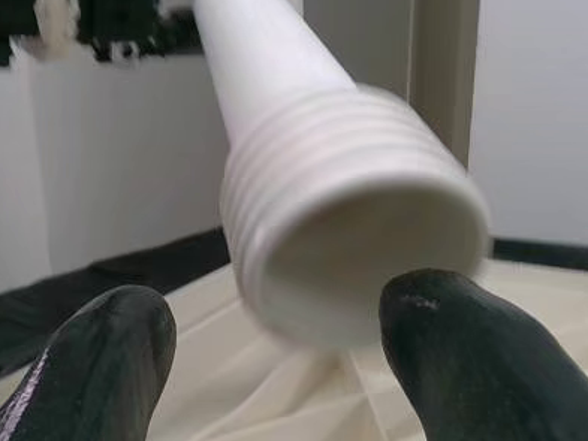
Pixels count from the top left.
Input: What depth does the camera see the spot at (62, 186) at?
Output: Estimated at 90.3 centimeters.
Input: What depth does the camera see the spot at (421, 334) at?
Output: Estimated at 9.0 centimeters.
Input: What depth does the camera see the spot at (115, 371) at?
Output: Estimated at 6.8 centimeters.
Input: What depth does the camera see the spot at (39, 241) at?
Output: Estimated at 89.6 centimeters.
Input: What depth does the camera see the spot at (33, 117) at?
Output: Estimated at 85.1 centimeters.
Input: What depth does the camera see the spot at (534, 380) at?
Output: Estimated at 6.7 centimeters.
